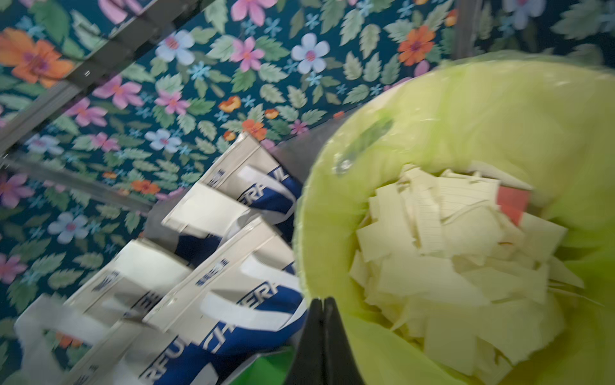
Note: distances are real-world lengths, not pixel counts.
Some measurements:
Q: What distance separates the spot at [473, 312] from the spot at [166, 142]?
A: ~80.7 cm
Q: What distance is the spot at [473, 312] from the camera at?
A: ~21.3 cm
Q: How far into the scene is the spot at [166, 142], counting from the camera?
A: ~66.3 cm
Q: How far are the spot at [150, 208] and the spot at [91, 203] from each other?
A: ~18.0 cm
